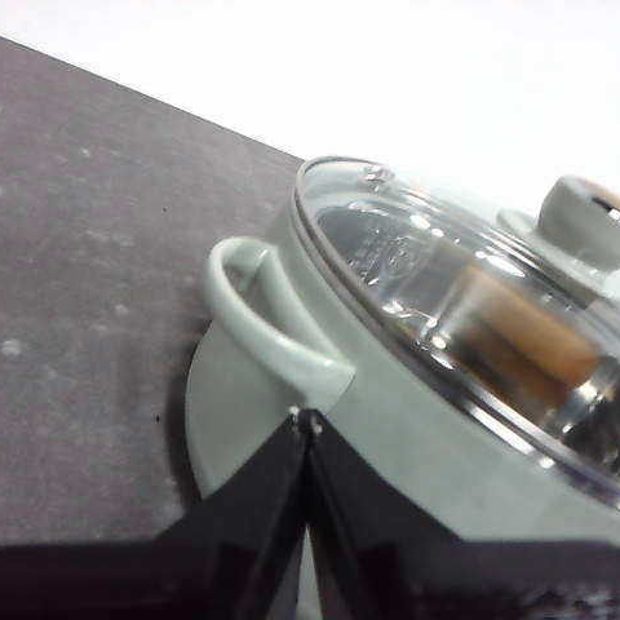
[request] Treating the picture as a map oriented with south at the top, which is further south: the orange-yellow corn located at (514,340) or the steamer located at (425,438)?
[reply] The orange-yellow corn.
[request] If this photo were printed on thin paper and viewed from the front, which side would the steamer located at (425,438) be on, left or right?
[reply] Right.
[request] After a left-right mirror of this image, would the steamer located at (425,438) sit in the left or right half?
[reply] Left.
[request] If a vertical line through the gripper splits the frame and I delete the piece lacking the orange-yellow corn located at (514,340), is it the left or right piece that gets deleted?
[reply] Left.
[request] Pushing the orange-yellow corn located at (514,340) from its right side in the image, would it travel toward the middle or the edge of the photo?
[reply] The middle.
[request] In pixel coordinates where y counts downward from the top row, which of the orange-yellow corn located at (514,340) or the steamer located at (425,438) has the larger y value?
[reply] The steamer.
